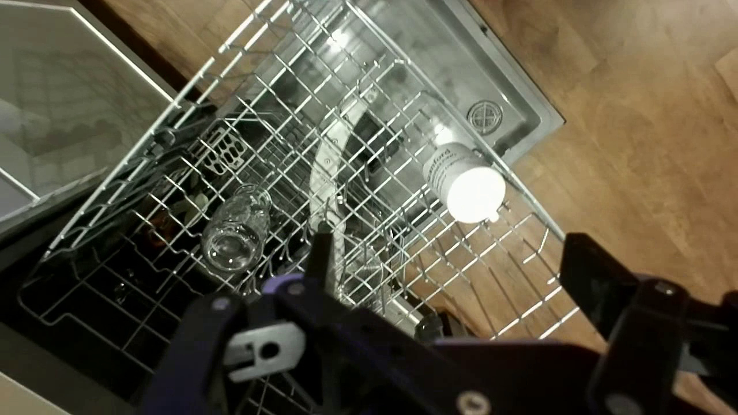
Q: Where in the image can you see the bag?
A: I can't spot any bag.
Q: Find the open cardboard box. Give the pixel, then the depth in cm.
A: I can't answer that: there isn't an open cardboard box in the photo.
Q: Looking at this photo, what's the depth of the dishwasher near (461, 74)? Tell me briefly.
A: Close to 100.2 centimeters.
